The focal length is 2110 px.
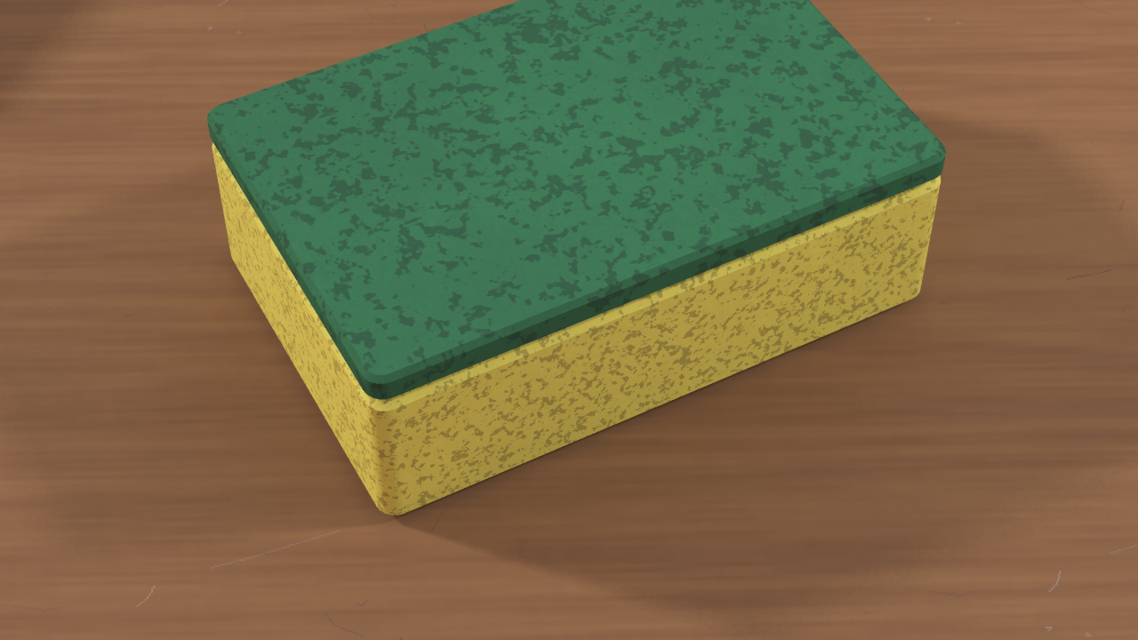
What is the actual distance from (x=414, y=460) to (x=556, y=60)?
82 millimetres

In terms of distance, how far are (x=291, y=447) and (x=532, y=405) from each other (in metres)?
0.047

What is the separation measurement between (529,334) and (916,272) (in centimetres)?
8.5

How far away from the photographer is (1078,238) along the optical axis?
16.27 inches

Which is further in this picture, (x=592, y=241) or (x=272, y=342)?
(x=272, y=342)

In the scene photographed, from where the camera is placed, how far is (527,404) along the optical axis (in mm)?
363

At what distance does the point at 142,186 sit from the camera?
0.423 metres

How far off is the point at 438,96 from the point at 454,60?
1.0 cm

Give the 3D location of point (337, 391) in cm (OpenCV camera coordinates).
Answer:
(-4.0, 1.2, 36.3)

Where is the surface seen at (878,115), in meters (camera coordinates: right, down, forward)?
(0.056, -0.037, 0.380)

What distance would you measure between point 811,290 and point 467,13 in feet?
0.385

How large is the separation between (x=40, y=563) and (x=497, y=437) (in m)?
0.081

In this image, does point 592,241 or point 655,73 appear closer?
point 592,241

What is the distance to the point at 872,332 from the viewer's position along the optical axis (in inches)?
15.65

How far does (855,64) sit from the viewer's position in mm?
389

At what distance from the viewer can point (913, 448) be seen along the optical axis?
1.245ft

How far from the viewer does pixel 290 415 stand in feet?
1.261

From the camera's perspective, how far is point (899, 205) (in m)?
0.376

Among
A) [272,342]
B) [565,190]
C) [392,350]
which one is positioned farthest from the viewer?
[272,342]

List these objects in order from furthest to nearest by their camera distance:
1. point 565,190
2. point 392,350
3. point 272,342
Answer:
point 272,342 → point 565,190 → point 392,350

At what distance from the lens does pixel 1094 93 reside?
440 millimetres

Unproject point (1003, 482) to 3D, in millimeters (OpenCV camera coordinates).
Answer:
(77, 29, 374)

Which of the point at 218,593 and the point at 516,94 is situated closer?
the point at 218,593
